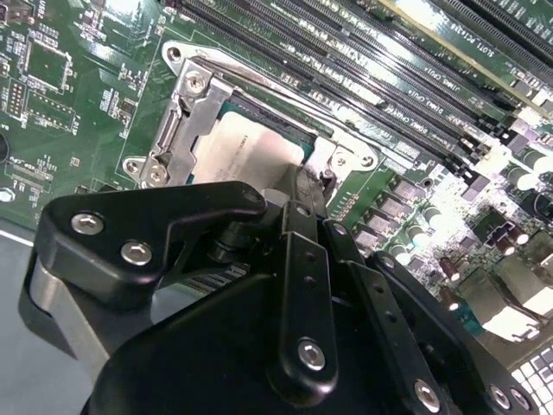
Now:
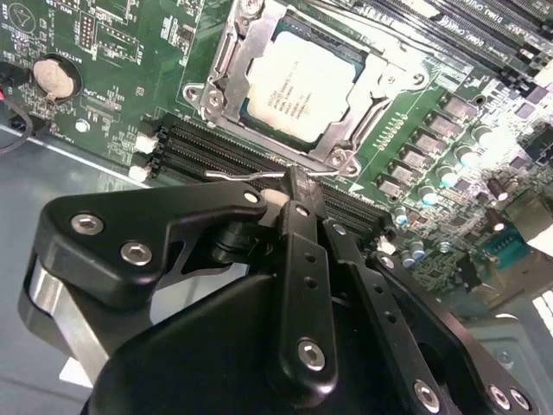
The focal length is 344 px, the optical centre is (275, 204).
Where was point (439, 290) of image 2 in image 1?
hidden
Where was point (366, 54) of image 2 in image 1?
[315, 136]
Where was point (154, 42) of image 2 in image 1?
[92, 114]
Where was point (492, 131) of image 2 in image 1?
[441, 213]
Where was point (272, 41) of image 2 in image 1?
[218, 119]
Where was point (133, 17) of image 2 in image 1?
[70, 88]
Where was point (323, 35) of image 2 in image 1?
[271, 116]
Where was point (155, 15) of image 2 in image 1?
[95, 87]
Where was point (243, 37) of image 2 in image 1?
[188, 114]
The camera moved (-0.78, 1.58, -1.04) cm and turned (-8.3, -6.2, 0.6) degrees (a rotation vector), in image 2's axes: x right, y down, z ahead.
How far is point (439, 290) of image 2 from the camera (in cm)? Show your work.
Same point in image 1: hidden, so can't triangulate
Depth ≈ 24.9 cm
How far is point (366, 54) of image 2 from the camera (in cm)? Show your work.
Same point in image 1: (315, 136)
Lens distortion: small
Corrected for the turn = (315, 136) rotated by (8.3, 6.2, -0.6) degrees = (355, 80)
Parallax in y = 80 - 54 = 26 px
Pixels from centre = 80 - 204 = -124 px
Depth = (focal length * move down - pixels from centre * move ahead) / parallax = (344 * 1.58 - (-124) * (-1.04)) / 26 = (543.52 - 128.96) / 26 = 414.56 / 26 = 15.9 cm
